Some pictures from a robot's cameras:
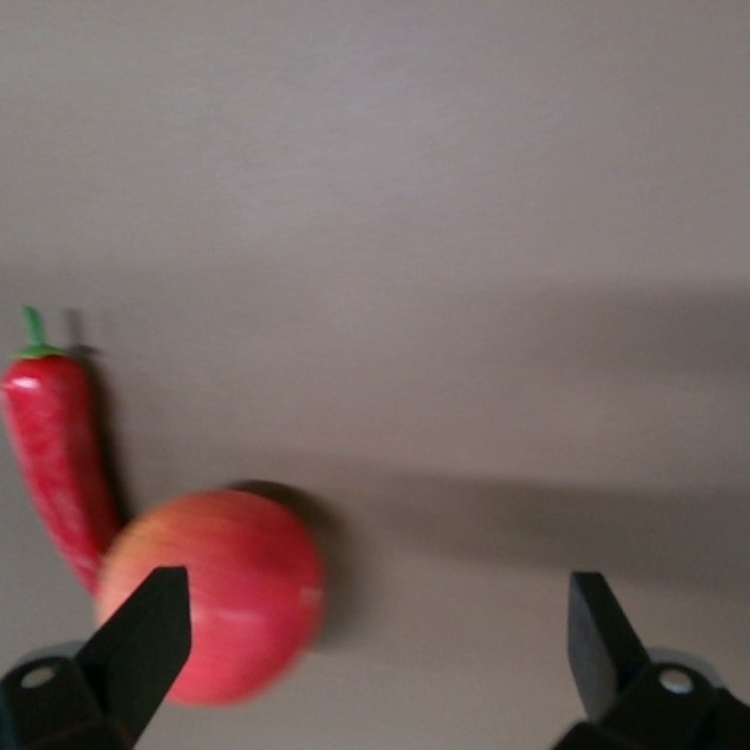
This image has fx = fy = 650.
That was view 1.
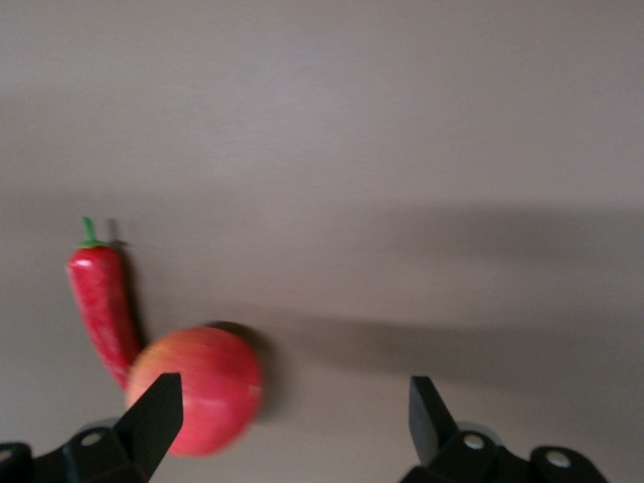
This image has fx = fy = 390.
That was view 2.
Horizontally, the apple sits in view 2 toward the left.
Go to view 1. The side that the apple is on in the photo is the left.
